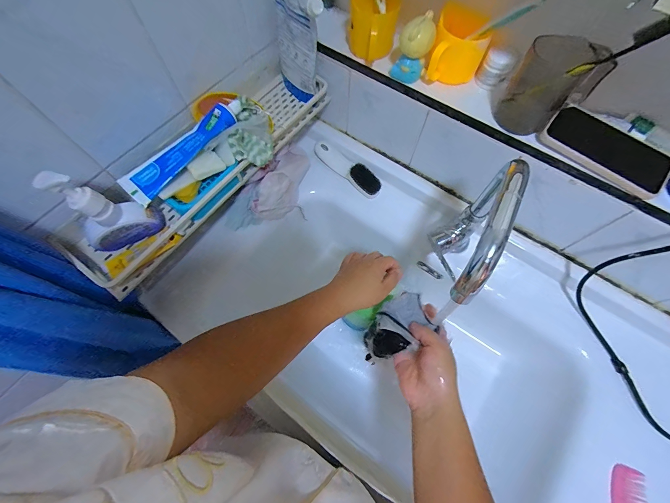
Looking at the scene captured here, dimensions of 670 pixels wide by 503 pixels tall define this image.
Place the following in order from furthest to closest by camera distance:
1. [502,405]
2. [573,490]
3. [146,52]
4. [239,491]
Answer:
[502,405], [573,490], [146,52], [239,491]

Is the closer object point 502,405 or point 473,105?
point 473,105

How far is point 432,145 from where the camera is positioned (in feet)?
1.658

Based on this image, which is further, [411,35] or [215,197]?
[215,197]

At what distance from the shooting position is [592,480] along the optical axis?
16.12 inches

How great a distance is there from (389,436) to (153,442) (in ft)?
1.226

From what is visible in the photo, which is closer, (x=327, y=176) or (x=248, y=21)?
(x=248, y=21)

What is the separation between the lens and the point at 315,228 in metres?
0.621

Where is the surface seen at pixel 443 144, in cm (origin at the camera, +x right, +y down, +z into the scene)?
(18.1, -18.0, 48.9)

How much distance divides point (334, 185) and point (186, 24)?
33.0cm

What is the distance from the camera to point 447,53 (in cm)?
39.8

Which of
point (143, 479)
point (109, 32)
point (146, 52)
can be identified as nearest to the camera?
point (143, 479)

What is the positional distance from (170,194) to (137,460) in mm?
334

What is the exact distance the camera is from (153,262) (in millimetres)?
429

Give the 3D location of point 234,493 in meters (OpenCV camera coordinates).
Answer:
(-0.074, 0.178, 0.216)

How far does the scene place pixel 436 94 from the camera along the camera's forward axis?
440 millimetres

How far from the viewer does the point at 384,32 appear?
0.424 metres

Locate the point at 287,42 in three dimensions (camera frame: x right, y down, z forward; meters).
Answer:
(-0.077, -0.342, 0.475)

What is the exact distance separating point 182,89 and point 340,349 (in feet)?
1.740

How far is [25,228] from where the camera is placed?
0.363 m

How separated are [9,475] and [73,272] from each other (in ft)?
1.008

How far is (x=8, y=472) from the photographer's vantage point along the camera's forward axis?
0.158 metres

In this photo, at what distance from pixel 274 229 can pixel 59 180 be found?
0.326 meters
